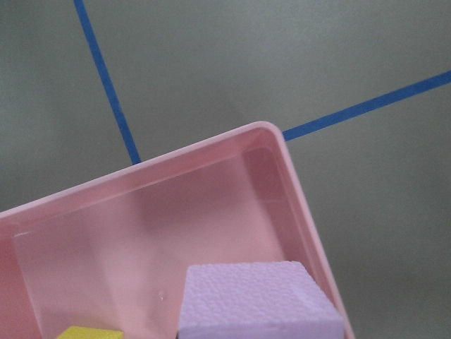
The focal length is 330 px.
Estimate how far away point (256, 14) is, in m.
0.313
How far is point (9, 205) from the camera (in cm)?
36.0
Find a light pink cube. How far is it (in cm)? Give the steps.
Location: (256, 300)
Edges: (184, 300), (328, 300)
Apparent span = 328 - 184 = 144 px
Real span ≈ 4.2 cm
Depth = focal length * real span / apparent span = 330 * 4.2 / 144 = 9.6 cm
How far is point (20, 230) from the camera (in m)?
0.357
